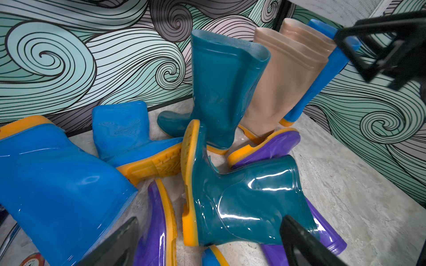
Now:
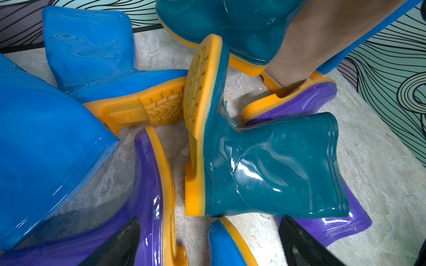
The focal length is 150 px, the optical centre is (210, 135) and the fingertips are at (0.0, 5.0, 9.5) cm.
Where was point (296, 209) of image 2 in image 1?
[272, 236]
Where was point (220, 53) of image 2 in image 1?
[198, 131]
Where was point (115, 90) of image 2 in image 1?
[136, 156]
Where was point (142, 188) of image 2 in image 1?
[152, 225]
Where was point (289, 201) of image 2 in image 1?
[265, 228]
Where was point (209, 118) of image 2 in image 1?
[194, 171]
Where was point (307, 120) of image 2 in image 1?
[272, 162]
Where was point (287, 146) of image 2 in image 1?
[258, 184]
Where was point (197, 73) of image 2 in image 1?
[186, 143]
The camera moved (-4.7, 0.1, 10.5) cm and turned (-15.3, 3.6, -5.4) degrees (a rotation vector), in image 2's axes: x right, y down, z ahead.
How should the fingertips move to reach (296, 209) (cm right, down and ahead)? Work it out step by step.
Match in image 1: (272, 236)
Lens distortion: small
With the camera's turn undone = (272, 236) rotated by (15.3, -3.6, 5.4) degrees = (248, 188)
Disparity in x = 248 − 296 = -48 px
Pixels from centre = 248 − 210 = 38 px
Depth = (focal length × move right − pixels from centre × move ahead) ÷ disparity = (150 × (-4.7) − 38 × 10.5) ÷ (-48) = (-705 − 399) ÷ (-48) = -1104 ÷ (-48) = 23.0 cm
Right of the camera ≈ 13.3 cm
Down from the camera ≈ 10.6 cm
From the fingertips = (right, down, depth) − fingertips = (13.3, 10.6, 23.0) − (0.0, 5.0, 9.5) = (13.3, 5.6, 13.5) cm
Between the fingers? no
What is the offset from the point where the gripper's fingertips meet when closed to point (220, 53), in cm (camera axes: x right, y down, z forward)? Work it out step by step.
Match in image 1: (198, 131)
Lens distortion: small, but non-square pixels can throw off triangulation
Depth by eye ≈ 17.0 cm
Right of the camera ≈ 1.2 cm
Down from the camera ≈ -8.8 cm
From the fingertips = (right, down, depth) − fingertips = (1.2, -8.8, 17.0) − (0.0, 5.0, 9.5) = (1.2, -13.8, 7.5) cm
Between the fingers? no
